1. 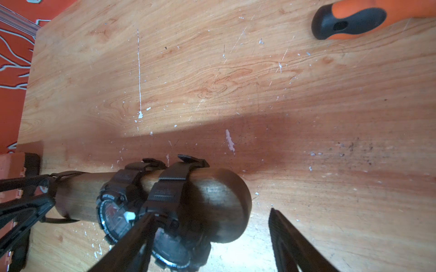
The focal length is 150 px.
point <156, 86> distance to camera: 0.27 m.
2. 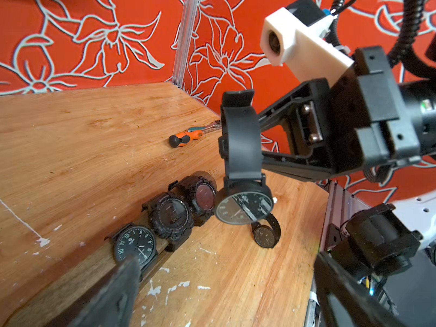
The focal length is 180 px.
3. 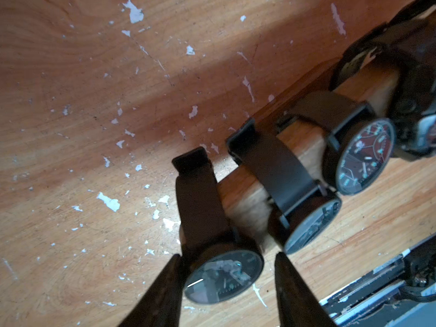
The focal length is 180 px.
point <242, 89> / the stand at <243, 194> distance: 0.11 m.
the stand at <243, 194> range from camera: 0.08 m.
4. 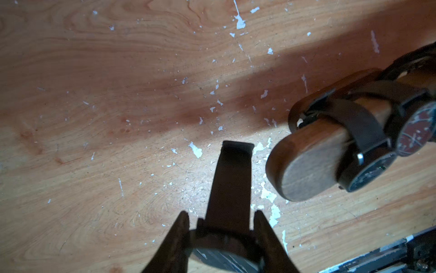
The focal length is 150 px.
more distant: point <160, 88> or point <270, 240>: Point <160, 88>.
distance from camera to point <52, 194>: 0.16 m.
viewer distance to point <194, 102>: 0.17 m.
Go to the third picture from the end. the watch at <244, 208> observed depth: 0.16 m.
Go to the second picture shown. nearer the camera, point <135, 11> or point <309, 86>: Point <309, 86>.
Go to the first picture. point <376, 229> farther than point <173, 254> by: 0.03 m.
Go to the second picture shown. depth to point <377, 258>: 0.28 m.
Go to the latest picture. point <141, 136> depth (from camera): 0.17 m.
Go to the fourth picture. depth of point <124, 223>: 0.18 m.
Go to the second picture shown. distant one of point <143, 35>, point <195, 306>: Point <143, 35>.
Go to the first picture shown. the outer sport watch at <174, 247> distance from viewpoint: 0.10 m.
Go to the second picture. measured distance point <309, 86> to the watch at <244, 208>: 0.12 m.
